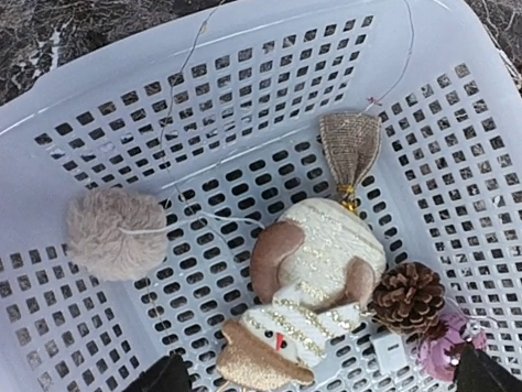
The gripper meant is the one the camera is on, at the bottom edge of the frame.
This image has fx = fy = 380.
| the pine cone L/R of the gripper | right |
| tool tip to the fluffy ball along axis | 8 cm |
| distance from fingertips to the knitted ornament | 12 cm |
| the pine cone ahead of fingertips along the gripper's axis | 10 cm |
| the fluffy ball left/right of gripper | left |
